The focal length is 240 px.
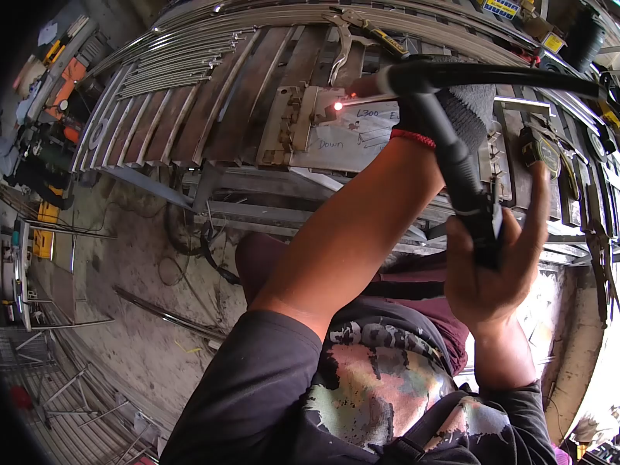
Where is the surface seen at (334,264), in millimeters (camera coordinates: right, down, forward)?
(23, 30, 223)

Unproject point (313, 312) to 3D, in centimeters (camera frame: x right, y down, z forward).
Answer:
(0.3, 8.9, 25.7)

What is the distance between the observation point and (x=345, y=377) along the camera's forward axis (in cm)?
24.1

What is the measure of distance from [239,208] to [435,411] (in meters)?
1.173

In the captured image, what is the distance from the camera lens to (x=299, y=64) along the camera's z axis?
12.87 inches

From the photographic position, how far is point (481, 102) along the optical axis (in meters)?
0.149

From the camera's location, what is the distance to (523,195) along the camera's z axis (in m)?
0.252

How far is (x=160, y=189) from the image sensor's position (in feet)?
3.100

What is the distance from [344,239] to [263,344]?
131mm

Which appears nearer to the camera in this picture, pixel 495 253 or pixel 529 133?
pixel 495 253

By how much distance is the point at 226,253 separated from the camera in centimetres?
121.0

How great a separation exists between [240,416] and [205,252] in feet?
3.244

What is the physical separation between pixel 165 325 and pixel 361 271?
1485 millimetres

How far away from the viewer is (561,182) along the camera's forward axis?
0.230 metres

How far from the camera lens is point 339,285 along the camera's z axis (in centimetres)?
23.9

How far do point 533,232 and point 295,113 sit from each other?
304 millimetres

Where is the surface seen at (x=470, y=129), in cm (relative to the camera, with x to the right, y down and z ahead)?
(13.3, -9.0, 15.5)

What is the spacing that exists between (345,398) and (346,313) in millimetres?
204

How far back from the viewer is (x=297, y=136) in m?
0.287
